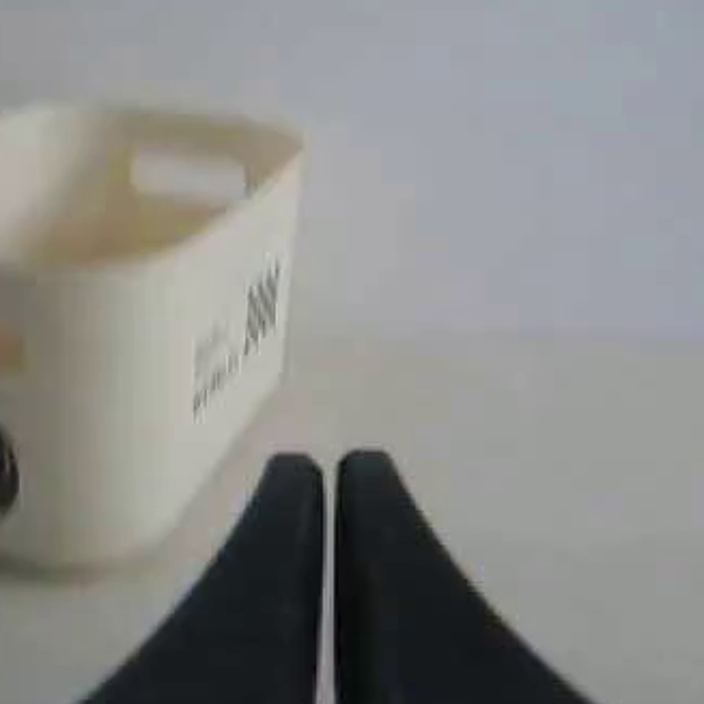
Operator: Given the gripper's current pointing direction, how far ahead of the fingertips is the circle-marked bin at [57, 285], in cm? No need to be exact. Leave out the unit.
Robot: 28
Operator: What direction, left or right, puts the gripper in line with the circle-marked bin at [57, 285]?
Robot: left
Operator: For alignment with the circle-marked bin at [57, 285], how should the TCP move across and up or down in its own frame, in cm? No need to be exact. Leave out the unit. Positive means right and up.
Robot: [-11, -9]
